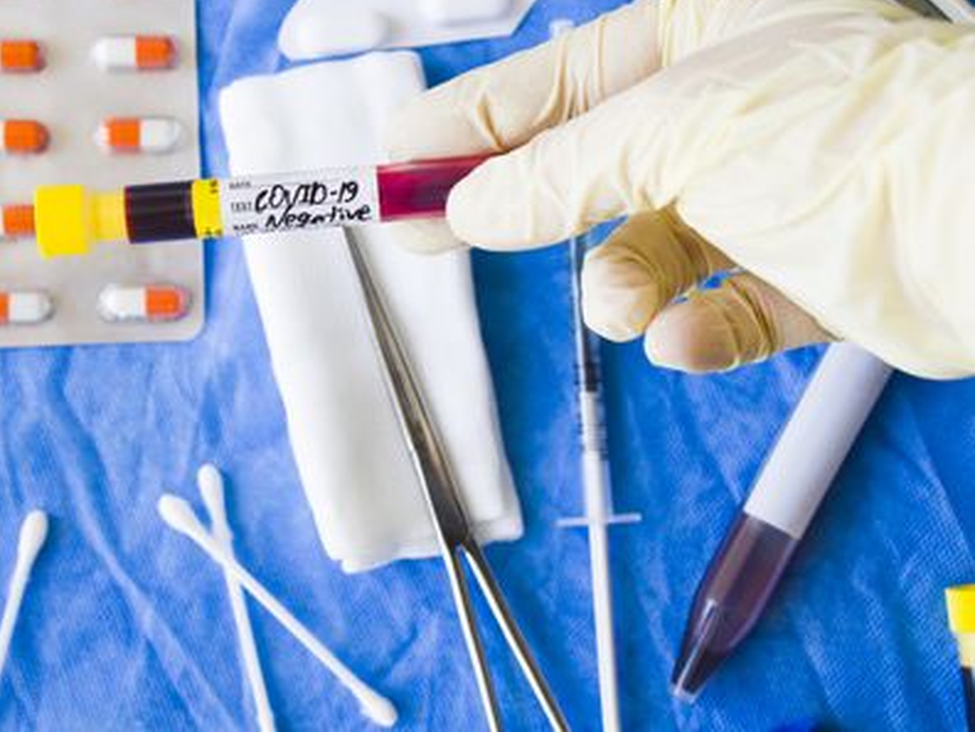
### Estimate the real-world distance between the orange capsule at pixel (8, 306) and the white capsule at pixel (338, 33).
3.6 inches

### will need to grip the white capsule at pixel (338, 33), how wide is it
0.4 inches

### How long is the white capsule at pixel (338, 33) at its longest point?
0.8 inches

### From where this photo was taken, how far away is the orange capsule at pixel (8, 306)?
15.7 inches

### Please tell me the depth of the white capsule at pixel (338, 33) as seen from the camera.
15.9 inches

